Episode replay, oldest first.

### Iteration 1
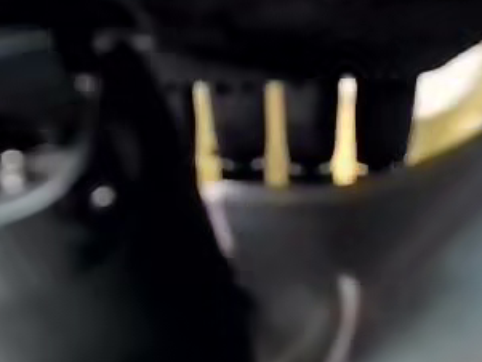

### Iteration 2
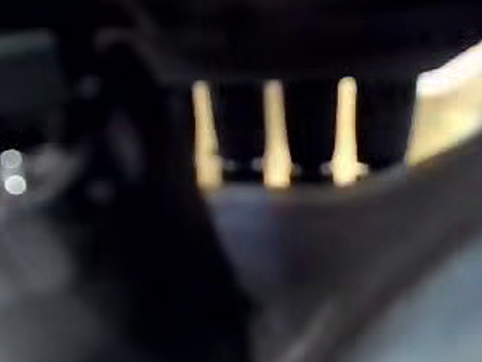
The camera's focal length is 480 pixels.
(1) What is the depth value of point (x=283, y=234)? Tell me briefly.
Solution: The depth is 10.0 centimeters.
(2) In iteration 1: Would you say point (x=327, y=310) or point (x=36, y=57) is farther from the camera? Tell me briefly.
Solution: Point (x=327, y=310) is the more distant one.
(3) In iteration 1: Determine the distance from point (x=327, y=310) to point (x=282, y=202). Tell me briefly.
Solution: That's roughly 2.7 centimeters.
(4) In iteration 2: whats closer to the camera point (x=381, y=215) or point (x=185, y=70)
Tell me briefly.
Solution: Point (x=185, y=70) is in front.
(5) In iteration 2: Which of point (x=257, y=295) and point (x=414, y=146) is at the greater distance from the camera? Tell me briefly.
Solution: Point (x=414, y=146) is the farther one.
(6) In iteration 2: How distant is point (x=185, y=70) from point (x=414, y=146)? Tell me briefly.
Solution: Close to 8.0 centimeters.
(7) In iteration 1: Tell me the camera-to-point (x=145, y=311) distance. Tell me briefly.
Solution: I'd estimate 7.0 centimeters.
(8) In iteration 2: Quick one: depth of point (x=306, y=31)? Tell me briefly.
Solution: I'd estimate 6.0 centimeters.
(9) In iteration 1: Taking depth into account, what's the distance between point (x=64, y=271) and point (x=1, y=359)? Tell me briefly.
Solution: roughly 1.9 centimeters
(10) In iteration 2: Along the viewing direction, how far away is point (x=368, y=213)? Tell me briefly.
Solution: It's 9.5 centimeters away.
